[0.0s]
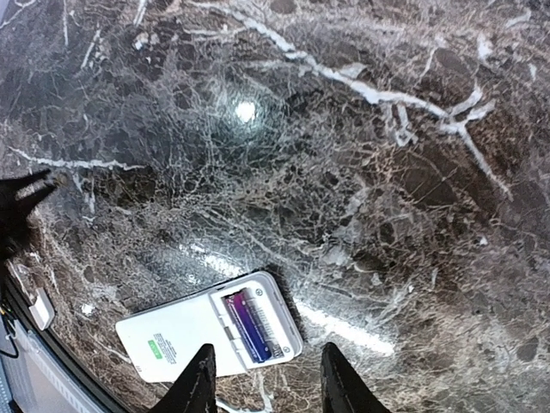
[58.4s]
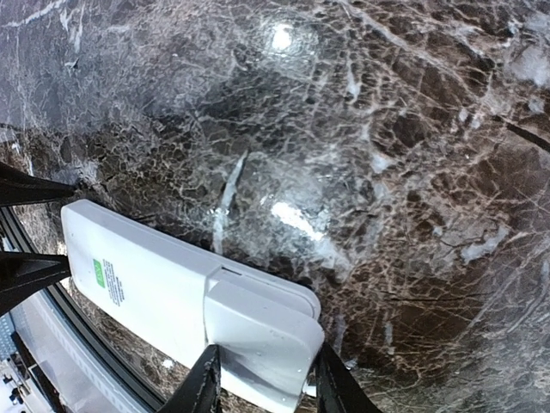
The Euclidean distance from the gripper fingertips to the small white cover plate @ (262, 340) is 1.7cm.
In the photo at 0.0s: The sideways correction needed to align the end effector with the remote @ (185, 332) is 5.1cm to the left.
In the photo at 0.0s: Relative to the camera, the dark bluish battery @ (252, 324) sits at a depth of 15.4cm.
